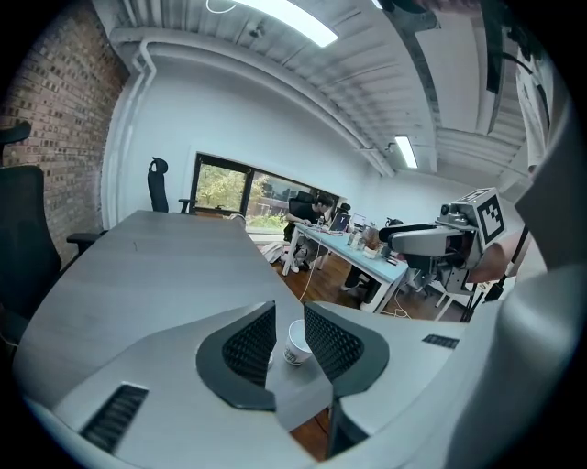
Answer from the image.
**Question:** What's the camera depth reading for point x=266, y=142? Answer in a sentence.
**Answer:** Seen from the camera, point x=266, y=142 lies at a depth of 191.5cm.

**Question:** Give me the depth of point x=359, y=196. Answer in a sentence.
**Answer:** Relative to the camera, point x=359, y=196 sits at a depth of 383.4cm.

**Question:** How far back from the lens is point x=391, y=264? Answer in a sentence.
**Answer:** Measured from the camera, point x=391, y=264 is 104.6cm away.

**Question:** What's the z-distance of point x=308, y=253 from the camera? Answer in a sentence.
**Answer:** From the viewpoint of this photo, point x=308, y=253 is 173.1cm away.

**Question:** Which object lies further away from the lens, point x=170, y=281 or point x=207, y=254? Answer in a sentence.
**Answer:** Of the two, point x=170, y=281 and point x=207, y=254, the farther is point x=207, y=254.

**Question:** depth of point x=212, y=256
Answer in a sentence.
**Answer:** Relative to the camera, point x=212, y=256 sits at a depth of 53.5cm.

